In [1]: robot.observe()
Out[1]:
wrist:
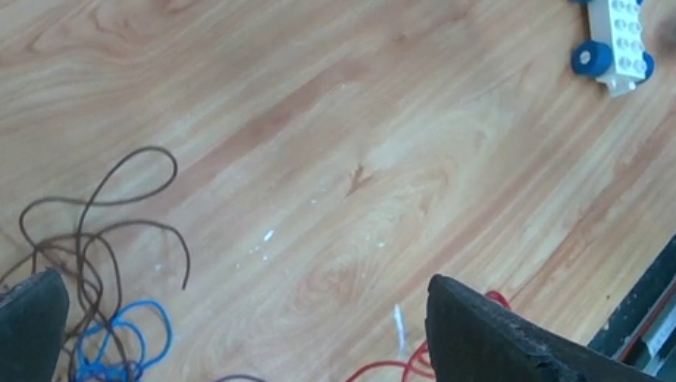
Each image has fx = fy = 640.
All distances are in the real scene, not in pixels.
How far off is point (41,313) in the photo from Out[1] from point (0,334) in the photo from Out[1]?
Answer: About 22 millimetres
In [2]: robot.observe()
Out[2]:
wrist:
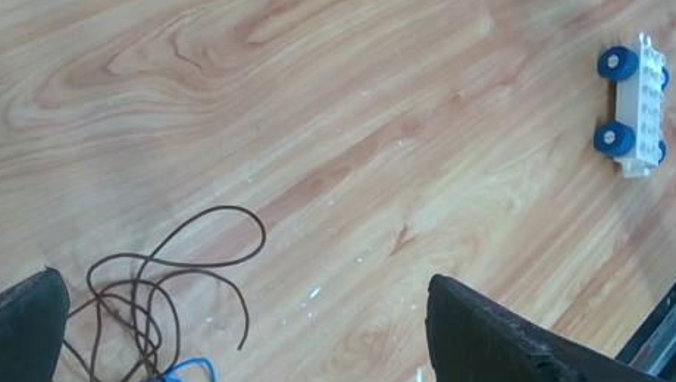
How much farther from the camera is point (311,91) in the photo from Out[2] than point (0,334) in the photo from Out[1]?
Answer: 279 millimetres
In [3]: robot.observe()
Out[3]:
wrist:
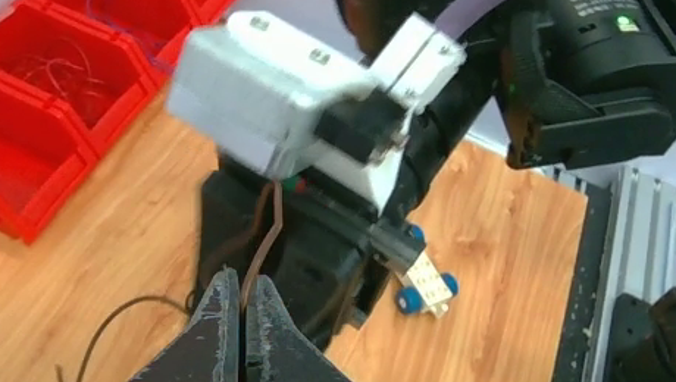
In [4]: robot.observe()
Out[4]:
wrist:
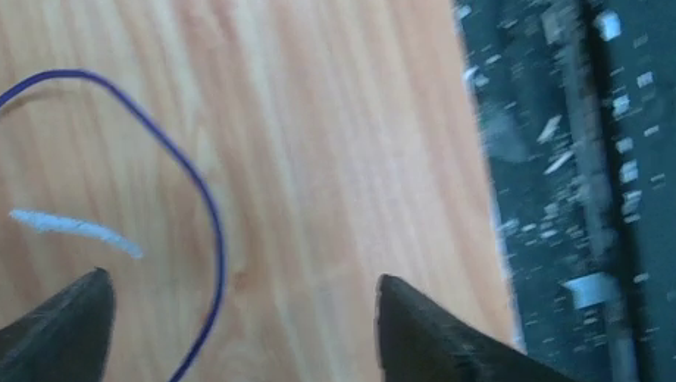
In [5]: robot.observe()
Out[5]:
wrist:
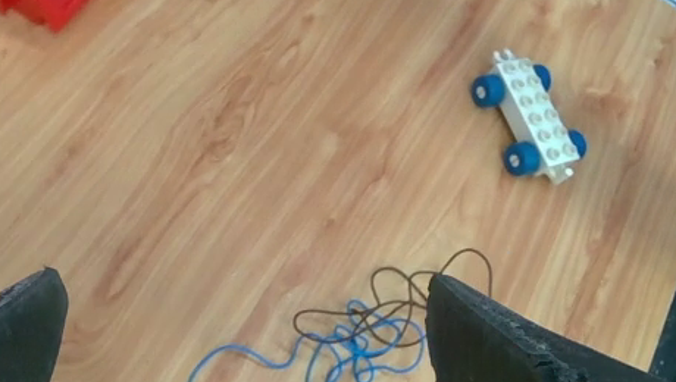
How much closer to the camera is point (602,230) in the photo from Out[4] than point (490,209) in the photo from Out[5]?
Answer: 323 millimetres
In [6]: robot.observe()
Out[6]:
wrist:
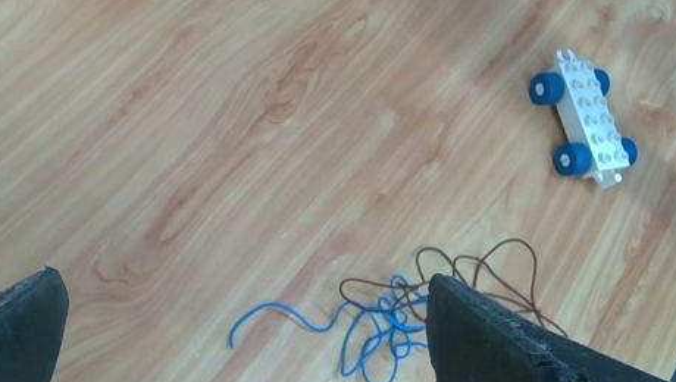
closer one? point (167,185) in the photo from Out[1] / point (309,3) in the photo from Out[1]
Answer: Point (167,185) in the photo from Out[1]
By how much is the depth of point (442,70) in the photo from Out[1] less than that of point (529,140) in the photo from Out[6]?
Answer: 82 millimetres
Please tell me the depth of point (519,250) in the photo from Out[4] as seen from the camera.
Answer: About 196 millimetres
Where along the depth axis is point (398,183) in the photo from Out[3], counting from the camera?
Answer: About 246 millimetres
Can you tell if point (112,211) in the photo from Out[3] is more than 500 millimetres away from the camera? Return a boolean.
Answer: True
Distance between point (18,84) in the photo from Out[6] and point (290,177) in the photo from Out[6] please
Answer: About 200 millimetres
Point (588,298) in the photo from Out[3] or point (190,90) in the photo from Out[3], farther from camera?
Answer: Point (588,298) in the photo from Out[3]
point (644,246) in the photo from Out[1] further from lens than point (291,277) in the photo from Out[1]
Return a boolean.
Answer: True
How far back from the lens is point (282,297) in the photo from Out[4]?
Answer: About 175 millimetres
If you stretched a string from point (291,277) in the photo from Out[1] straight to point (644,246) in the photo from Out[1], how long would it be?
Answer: About 313 millimetres
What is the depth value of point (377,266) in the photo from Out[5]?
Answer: About 472 millimetres
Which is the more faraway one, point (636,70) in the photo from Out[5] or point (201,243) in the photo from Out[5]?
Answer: Point (636,70) in the photo from Out[5]
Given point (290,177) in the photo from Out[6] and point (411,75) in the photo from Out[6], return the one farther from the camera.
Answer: Point (411,75) in the photo from Out[6]
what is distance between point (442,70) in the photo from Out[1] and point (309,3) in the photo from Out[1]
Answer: About 109 millimetres
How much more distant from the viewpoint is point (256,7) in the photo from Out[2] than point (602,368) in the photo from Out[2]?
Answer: About 264 millimetres
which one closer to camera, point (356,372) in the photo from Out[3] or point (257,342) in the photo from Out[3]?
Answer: Point (257,342) in the photo from Out[3]
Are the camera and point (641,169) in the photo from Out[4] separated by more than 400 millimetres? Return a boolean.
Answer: False
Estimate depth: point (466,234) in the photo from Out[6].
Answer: About 499 millimetres
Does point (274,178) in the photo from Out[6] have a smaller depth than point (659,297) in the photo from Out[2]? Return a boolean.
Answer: True
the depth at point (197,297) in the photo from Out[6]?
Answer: About 408 millimetres
